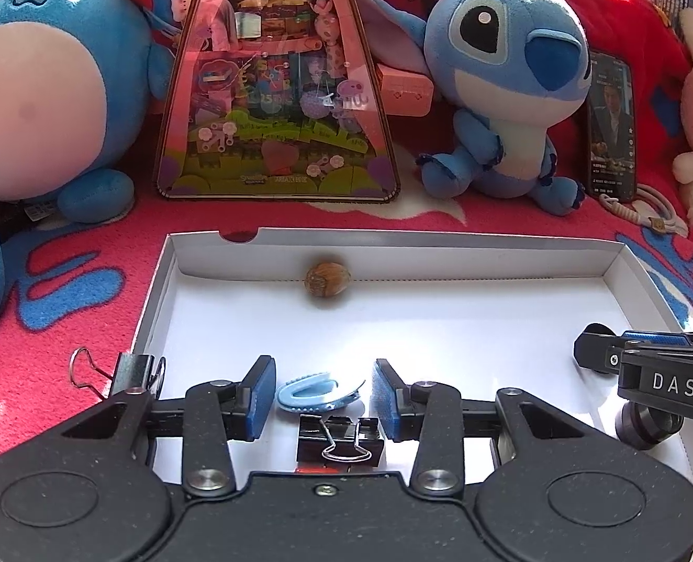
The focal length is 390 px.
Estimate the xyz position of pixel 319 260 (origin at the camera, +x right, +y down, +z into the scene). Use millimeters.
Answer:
(-15, -11, 207)

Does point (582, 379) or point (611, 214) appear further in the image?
point (611, 214)

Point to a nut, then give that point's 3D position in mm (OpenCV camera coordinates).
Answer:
[328,280], at (-9, 0, 201)

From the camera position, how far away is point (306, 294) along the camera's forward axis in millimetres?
208

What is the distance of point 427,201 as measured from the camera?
0.953 feet

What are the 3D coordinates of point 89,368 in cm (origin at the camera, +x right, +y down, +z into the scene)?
(-12.6, 4.4, 15.9)

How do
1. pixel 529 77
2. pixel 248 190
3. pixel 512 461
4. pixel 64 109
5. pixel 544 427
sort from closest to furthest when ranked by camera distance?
pixel 512 461 < pixel 544 427 < pixel 64 109 < pixel 529 77 < pixel 248 190

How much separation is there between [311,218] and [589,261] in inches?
7.87

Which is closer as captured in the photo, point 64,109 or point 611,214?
point 64,109

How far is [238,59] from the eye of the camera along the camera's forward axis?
21.4 cm

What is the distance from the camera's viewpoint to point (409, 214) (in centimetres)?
27.7

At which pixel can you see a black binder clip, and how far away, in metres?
(341, 439), 0.138 metres

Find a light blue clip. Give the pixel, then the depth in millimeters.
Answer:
[315,396], 155 millimeters

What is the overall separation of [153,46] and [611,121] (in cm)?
43.4

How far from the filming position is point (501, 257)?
0.730 ft

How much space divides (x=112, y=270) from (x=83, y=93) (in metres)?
0.11

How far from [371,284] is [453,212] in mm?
108

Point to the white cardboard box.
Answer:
(433, 251)

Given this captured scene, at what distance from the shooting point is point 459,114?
27.2cm

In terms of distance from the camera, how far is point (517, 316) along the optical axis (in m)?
0.21

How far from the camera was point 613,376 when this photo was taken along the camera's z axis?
0.627 feet
